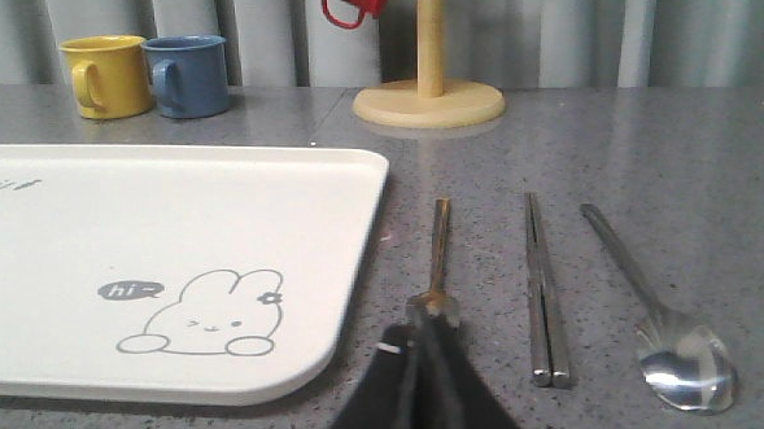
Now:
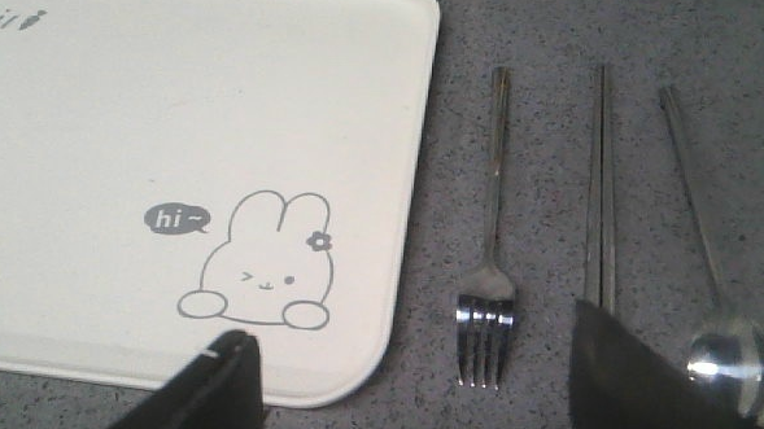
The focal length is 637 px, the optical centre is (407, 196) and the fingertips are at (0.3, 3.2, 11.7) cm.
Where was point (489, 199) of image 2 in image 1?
[434, 267]
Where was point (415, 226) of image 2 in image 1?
[365, 288]
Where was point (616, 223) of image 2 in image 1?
[555, 280]
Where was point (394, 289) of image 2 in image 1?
[340, 323]
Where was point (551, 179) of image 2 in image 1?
[492, 257]
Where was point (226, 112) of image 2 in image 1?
[191, 227]
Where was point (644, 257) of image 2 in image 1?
[583, 300]
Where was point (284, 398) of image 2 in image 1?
[216, 401]
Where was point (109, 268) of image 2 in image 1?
[54, 323]
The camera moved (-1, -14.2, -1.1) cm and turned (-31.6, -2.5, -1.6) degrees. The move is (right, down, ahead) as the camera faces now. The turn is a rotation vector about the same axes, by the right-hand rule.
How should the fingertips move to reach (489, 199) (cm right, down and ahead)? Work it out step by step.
Same point in image 1: (434, 267)
Lens distortion: small
Corrected for the turn = (434, 267) rotated by (31.6, 2.5, 1.6) degrees = (470, -103)
Shift in y = -103 − 199 = -302 px
Pixels from centre = -103 − 196 = -299 px
Depth = (focal length × move down − pixels from centre × move ahead) / shift = (637 × (-14.2) − (-299) × (-1.1)) / (-302) = (-9045.4 − 328.9) / (-302) = -9374.3 / (-302) = 31.0 cm
Right of the camera = (x − centre x) × depth / focal length = (489 − 407) × 31.0 / 637 = 4.0 cm
Down from the camera = (y − centre y) × depth / focal length = (199 − 196) × 31.0 / 637 = 0.1 cm
Offset = (right, down, depth) − fingertips = (4.0, 0.1, 31.0) − (0.3, 3.2, 11.7) = (3.7, -3.1, 19.3) cm
Between the fingers? no
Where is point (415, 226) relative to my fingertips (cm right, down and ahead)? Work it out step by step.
Same point in image 1: (365, 288)
Lens distortion: small
Corrected for the turn = (365, 288) rotated by (31.6, 2.5, 1.6) degrees = (394, -80)
Shift in y = -80 − 226 = -306 px
Pixels from centre = -80 − 196 = -276 px
Depth = (focal length × move down − pixels from centre × move ahead) / shift = (637 × (-14.2) − (-276) × (-1.1)) / (-306) = (-9045.4 − 303.6) / (-306) = -9349 / (-306) = 30.6 cm
Right of the camera = (x − centre x) × depth / focal length = (415 − 407) × 30.6 / 637 = 0.4 cm
Down from the camera = (y − centre y) × depth / focal length = (226 − 196) × 30.6 / 637 = 1.4 cm
Offset = (right, down, depth) − fingertips = (0.4, 1.4, 30.6) − (0.3, 3.2, 11.7) = (0.1, -1.8, 18.9) cm
Between the fingers? no
